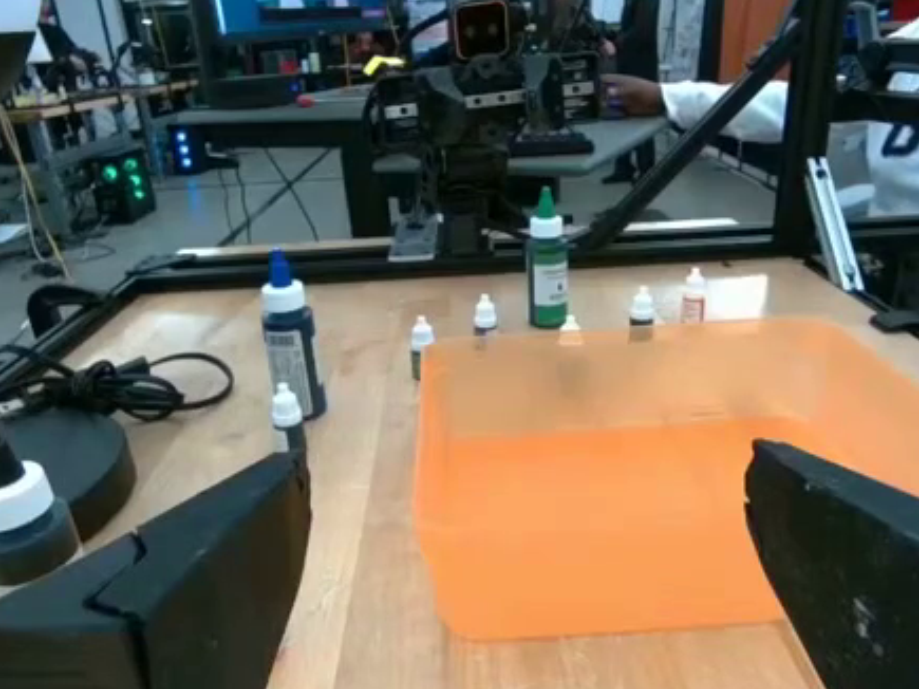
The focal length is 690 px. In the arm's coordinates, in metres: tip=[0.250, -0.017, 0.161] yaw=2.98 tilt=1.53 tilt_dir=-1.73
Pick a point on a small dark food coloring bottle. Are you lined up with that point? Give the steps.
Small dark food coloring bottle: pixel (24, 544)
Spot straight below the gripper: below the picture
Offset right in the picture ≈ -0.173 m
Offset up in the picture ≈ 0.105 m
Picture right, in the arm's axes = (cos(yaw), sin(yaw)) = (cos(2.98), sin(2.98)) = (-0.987, 0.161)
Picture up, in the arm's axes = (-sin(yaw), cos(yaw)) = (-0.161, -0.987)
Move = offset right × picture right + offset up × picture up = -0.173 × (-0.987, 0.161) + 0.105 × (-0.161, -0.987) = (0.154, -0.131) m
New position = tip + move = (0.250, -0.017) + (0.154, -0.131) = (0.404, -0.148) m
Length of the move = √(0.154² + (-0.131)²) = 0.202 m
Lined up (within 0.02 m)? 0.202 ≥ 0.02, so no
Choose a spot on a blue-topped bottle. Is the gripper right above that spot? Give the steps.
Blue-topped bottle: pixel (288, 315)
Spot straight below the gripper: below the picture
Offset right in the picture ≈ -0.128 m
Offset up in the picture ≈ 0.326 m
Picture right, in the arm's axes = (cos(yaw), sin(yaw)) = (cos(2.98), sin(2.98)) = (-0.987, 0.161)
Picture up, in the arm's axes = (-sin(yaw), cos(yaw)) = (-0.161, -0.987)
Move = offset right × picture right + offset up × picture up = -0.128 × (-0.987, 0.161) + 0.326 × (-0.161, -0.987) = (0.074, -0.342) m
New position = tip + move = (0.250, -0.017) + (0.074, -0.342) = (0.324, -0.359) m
Length of the move = √(0.074² + (-0.342)²) = 0.350 m
Lined up (within 0.02 m)? 0.350 ≥ 0.02, so no
